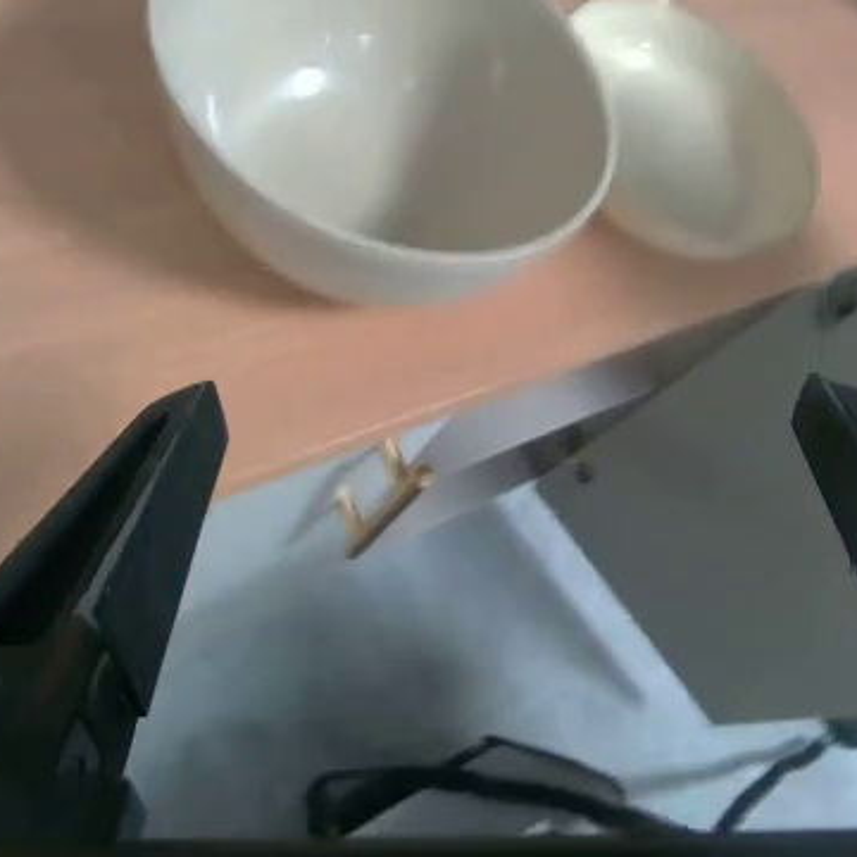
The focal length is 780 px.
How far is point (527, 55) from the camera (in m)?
0.251
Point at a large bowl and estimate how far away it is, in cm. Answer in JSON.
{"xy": [398, 127], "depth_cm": 28.3}
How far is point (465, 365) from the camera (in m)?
0.259
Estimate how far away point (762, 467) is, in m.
0.709
